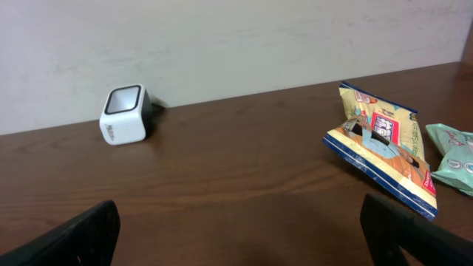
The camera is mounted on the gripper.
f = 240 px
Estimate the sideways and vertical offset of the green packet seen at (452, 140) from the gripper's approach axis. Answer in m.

The gripper should go 0.276m right and 0.064m down.

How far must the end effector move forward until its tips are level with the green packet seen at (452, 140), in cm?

The green packet seen at (452, 140): 20.0cm.

